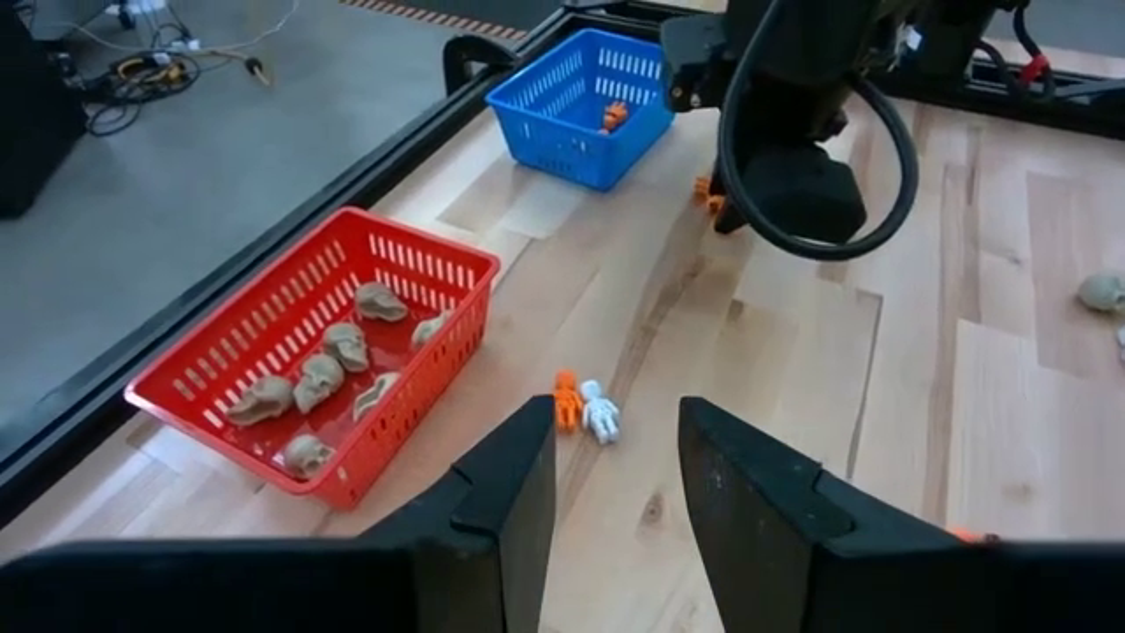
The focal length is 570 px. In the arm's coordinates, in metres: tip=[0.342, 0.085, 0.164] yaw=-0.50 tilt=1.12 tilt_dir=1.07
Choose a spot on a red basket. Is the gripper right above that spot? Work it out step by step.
Red basket: at (255, 340)
Going straight down, the gripper lands: below the image
Offset right in the image ~ -0.178 m
Offset up in the image ~ 0.142 m
Image right, in the arm's axes = (cos(yaw), sin(yaw)) = (cos(-0.50), sin(-0.50)) = (0.878, -0.479)
Image up, in the arm's axes = (-sin(yaw), cos(yaw)) = (0.479, 0.878)
Move = offset right * image right + offset up * image up = -0.178 * (0.878, -0.479) + 0.142 * (0.479, 0.878) = (-0.088, 0.210) m
New position = tip + move = (0.342, 0.085) + (-0.088, 0.210) = (0.254, 0.295) m
Length of the move = sqrt((-0.088)**2 + 0.210**2) = 0.228 m
Lined up (within 0.02 m)? 0.228 >= 0.02, so no
